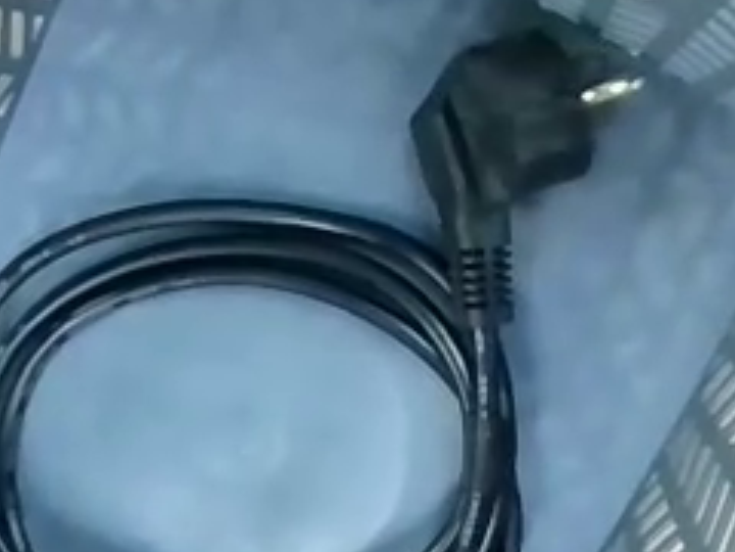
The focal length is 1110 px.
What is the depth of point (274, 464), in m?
0.309
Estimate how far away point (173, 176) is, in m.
0.296
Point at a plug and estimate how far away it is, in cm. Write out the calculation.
Position in the image: (506, 127)
Edges: (420, 111), (553, 186)
Apparent span = sqrt((553 - 420)^2 + (186 - 111)^2) = 153 px
Actual span ≈ 3.5 cm
Depth = focal length * actual span / apparent span = 1110 * 3.5 / 153 = 25.4 cm
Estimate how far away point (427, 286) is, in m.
0.274
